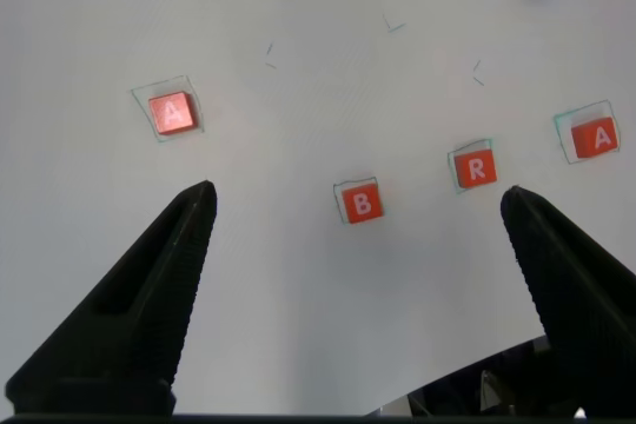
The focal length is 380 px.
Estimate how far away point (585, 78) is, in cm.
35.0
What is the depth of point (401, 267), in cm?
35.8
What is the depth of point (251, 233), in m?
0.34
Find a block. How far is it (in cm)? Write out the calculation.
Pixel: (594, 134)
Endpoints: (590, 121), (599, 154)
Apparent size = sqrt((599 - 590)**2 + (154 - 121)**2) = 34 px
Real size ~ 3.1 cm
Depth = focal length * real size / apparent size = 380 * 3.1 / 34 = 34.6 cm
